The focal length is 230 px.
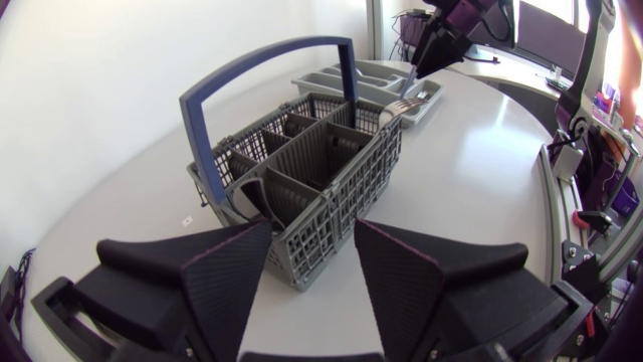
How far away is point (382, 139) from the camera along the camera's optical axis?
23.5 centimetres

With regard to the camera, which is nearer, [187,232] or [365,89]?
[187,232]

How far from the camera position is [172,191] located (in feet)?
1.235

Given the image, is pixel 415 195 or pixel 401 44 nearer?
pixel 415 195

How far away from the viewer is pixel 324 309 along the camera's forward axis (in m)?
0.204

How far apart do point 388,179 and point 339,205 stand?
154mm

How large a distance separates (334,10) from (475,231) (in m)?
1.127

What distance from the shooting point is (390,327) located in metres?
0.064

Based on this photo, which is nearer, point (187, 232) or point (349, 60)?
point (349, 60)

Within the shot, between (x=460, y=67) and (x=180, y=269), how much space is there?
119.5cm

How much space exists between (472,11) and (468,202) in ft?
0.904

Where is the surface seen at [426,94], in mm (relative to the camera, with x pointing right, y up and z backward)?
(335, 205, -586)

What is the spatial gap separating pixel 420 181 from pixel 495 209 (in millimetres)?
137

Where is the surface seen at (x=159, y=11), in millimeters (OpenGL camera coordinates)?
(-422, 421, -417)

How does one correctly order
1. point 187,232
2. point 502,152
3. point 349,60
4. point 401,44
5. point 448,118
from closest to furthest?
point 349,60
point 187,232
point 502,152
point 448,118
point 401,44

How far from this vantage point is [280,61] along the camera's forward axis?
843 millimetres

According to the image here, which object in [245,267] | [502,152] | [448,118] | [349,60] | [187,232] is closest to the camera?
[245,267]

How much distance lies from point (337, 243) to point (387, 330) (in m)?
0.169

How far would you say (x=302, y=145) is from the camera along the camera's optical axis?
25.2 centimetres

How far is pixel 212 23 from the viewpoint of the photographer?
1.855 ft

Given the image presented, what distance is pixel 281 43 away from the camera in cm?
17.4

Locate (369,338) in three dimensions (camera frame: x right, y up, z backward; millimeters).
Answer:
(56, -171, -171)

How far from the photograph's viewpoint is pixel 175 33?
48.8 cm
